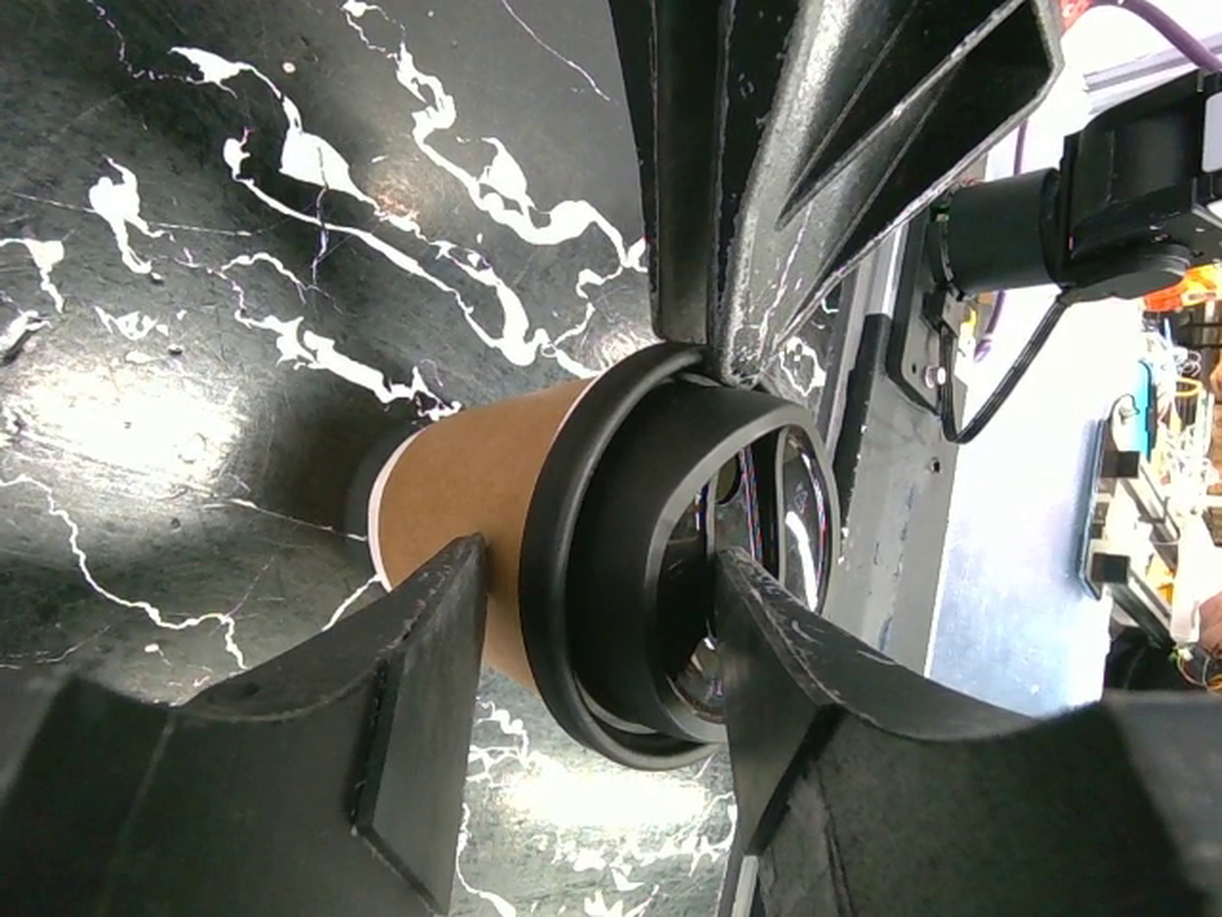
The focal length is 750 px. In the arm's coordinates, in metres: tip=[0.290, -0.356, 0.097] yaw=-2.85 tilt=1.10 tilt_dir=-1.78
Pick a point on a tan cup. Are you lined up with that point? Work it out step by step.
Tan cup: pixel (461, 478)
Where the gripper would land if lowered vertically: (604, 562)
Offset right in the image ~ -0.014 m
Offset up in the image ~ 0.017 m
Image right, in the arm's axes = (cos(yaw), sin(yaw)) = (cos(-2.85), sin(-2.85)) = (-0.958, -0.287)
Image up, in the arm's axes = (-sin(yaw), cos(yaw)) = (0.287, -0.958)
Move = offset right * image right + offset up * image up = -0.014 * (-0.958, -0.287) + 0.017 * (0.287, -0.958) = (0.018, -0.012) m
New position = tip + move = (0.290, -0.356) + (0.018, -0.012) = (0.308, -0.368) m
Distance to move = sqrt(0.018**2 + (-0.012)**2) = 0.022 m
Lined up (within 0.02 m)? 0.022 >= 0.02, so no
